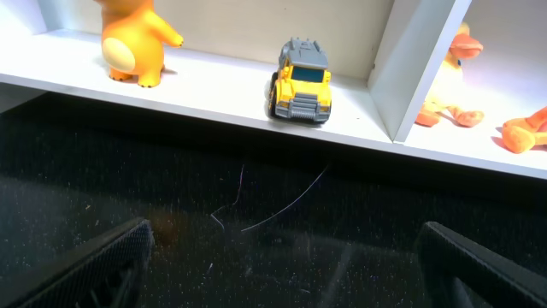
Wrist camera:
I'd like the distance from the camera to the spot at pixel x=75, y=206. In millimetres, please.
281 mm.
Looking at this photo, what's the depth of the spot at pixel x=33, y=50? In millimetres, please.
375 mm.
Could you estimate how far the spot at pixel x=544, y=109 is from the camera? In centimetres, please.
31.8 cm.
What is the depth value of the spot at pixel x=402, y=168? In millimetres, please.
417 mm.
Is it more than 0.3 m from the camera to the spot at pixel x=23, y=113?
Yes.
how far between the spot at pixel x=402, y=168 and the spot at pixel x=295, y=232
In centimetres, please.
22.4 cm.
